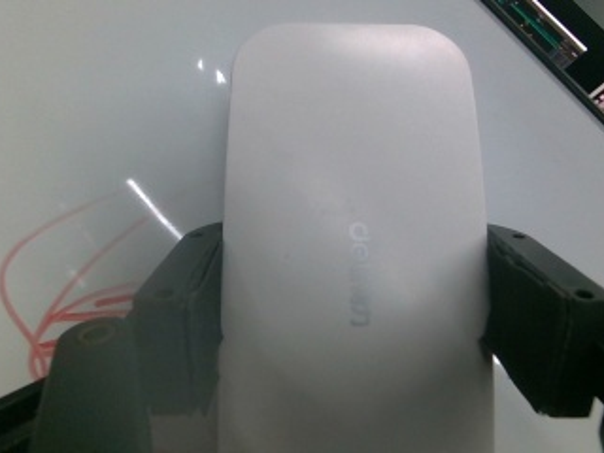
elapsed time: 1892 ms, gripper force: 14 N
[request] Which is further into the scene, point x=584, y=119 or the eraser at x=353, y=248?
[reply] point x=584, y=119
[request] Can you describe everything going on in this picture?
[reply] A pale, rounded object is held between two black gripper fingers in front of a glossy white surface. Red looping scribbles show on the left, and bright reflections dot the surface. A dark-edged area with some green and pink is visible in the top right corner.
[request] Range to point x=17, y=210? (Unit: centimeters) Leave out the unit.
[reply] 12.4
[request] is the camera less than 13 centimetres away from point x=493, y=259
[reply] yep
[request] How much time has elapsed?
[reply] 1892 ms
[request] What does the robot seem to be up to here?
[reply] It seems to be gripping an object against a whiteboard, possibly to wipe off the marker.
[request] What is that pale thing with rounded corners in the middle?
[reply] It looks like a whiteboard eraser with faint lettering on its back.
